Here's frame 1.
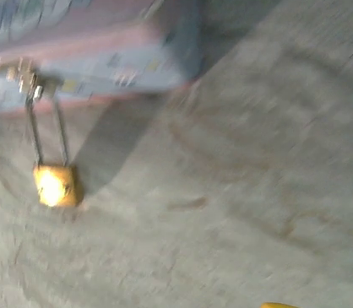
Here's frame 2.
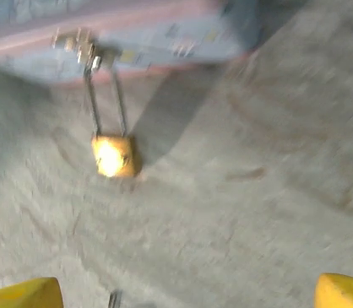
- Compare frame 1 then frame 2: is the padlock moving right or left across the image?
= right
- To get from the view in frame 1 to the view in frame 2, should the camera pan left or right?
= left
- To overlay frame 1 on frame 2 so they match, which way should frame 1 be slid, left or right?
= right
